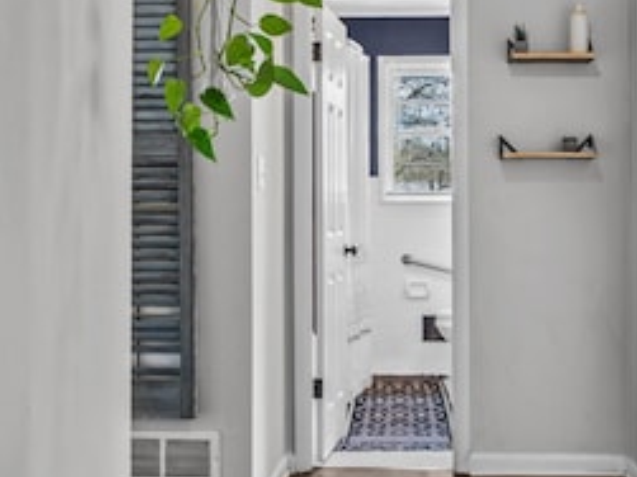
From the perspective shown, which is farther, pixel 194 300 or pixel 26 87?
pixel 194 300

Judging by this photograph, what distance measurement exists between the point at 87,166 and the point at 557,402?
3.07 m

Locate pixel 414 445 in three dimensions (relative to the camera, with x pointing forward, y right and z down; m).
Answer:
(5.28, 0.49, 1.04)

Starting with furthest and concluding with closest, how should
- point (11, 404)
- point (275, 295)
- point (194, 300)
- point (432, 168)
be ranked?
point (432, 168), point (275, 295), point (194, 300), point (11, 404)

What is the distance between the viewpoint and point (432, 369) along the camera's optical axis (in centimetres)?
752

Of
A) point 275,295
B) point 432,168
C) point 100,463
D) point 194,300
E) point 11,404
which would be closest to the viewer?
point 11,404

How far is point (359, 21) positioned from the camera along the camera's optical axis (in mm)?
7683

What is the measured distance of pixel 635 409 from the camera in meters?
4.38

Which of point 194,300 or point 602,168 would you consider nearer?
point 194,300

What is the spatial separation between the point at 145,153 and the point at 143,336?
654 millimetres

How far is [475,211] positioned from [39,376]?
312 cm

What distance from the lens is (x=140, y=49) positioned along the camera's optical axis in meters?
3.77

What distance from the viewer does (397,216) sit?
24.9ft

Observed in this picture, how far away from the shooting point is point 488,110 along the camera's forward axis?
465 centimetres

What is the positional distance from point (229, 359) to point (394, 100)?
4108 mm

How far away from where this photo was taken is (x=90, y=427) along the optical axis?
6.72 feet

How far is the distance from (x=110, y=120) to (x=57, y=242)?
423 millimetres

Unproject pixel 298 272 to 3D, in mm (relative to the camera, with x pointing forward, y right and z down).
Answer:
(4705, -87, 154)

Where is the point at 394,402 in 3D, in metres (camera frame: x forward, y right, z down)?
(6.55, 0.48, 1.02)

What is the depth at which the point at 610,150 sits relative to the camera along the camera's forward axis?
458 cm

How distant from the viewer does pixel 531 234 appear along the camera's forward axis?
462 centimetres

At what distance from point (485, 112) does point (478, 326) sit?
3.08ft

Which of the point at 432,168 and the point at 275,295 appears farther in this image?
the point at 432,168
